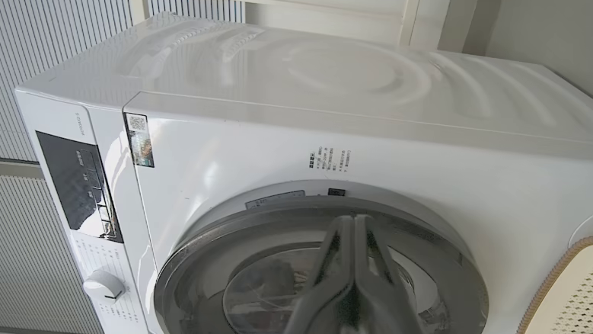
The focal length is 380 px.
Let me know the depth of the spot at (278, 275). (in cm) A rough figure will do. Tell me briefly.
Estimated at 53 centimeters.
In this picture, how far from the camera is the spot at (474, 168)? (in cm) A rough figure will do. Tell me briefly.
42 centimeters, roughly.
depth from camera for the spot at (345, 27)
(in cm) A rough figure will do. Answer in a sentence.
Its depth is about 118 centimeters.
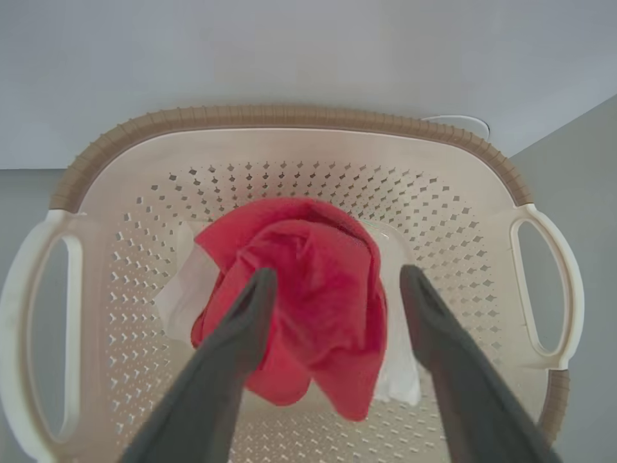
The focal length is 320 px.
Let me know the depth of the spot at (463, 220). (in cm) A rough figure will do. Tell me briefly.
Estimated at 23 centimeters.
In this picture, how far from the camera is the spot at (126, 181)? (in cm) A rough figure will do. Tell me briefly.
19 centimeters, roughly.
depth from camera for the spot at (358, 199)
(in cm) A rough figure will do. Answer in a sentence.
Its depth is about 26 centimeters.
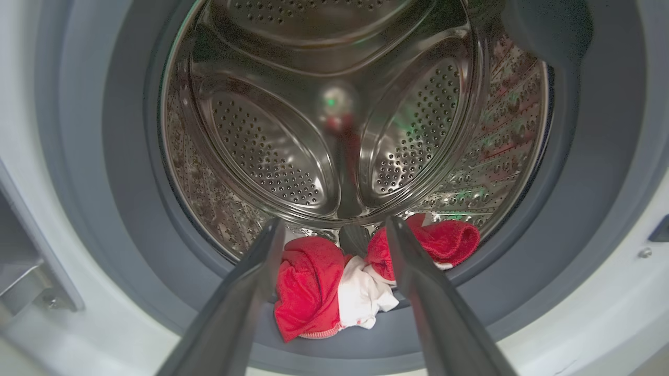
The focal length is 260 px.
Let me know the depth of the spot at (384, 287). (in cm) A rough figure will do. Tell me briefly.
Estimated at 25 centimeters.
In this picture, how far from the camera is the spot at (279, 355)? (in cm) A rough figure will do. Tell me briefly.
21 centimeters, roughly.
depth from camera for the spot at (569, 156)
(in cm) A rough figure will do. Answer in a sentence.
Its depth is about 16 centimeters.
